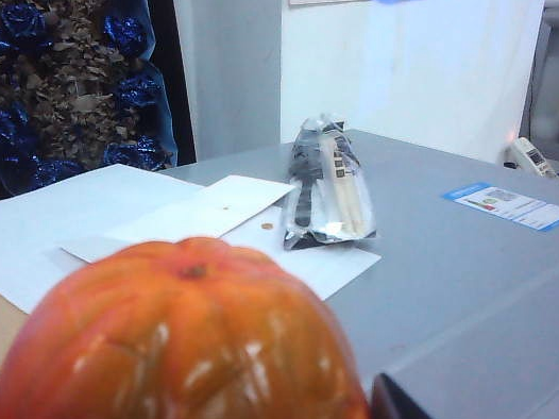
| measured fingertip distance to the bright ribbed orange fruit @ (x=186, y=340) | 3 cm |
